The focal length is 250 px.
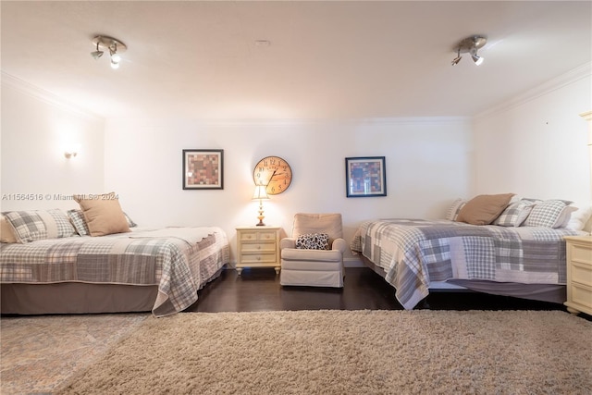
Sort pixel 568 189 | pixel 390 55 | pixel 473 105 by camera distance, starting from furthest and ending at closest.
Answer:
pixel 473 105, pixel 568 189, pixel 390 55

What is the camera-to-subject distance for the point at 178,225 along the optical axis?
388 cm

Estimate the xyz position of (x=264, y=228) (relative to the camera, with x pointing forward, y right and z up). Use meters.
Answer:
(3.51, -0.45, -0.45)

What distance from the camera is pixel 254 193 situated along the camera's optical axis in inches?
148

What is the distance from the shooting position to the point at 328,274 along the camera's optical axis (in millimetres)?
2803

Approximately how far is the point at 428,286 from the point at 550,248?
1.16 m

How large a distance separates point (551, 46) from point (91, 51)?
13.0ft

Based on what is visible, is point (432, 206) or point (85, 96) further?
point (432, 206)

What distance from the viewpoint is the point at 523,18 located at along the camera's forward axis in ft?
5.90

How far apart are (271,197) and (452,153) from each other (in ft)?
9.79

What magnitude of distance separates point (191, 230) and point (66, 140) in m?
2.04

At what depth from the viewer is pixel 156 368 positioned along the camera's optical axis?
4.76 feet

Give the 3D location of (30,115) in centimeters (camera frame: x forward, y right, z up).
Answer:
(274, -295, 91)

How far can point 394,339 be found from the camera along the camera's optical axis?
67.7 inches

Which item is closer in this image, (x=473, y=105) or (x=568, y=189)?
(x=568, y=189)

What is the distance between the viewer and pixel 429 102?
3322mm

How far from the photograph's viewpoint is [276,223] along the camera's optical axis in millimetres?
3914

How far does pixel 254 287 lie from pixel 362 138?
9.04 ft

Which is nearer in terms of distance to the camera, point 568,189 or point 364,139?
point 568,189

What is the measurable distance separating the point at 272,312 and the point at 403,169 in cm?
301

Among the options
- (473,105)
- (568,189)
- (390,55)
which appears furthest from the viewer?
(473,105)

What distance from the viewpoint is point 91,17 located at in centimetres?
172

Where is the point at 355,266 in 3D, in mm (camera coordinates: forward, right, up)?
(3861, 931, -1082)
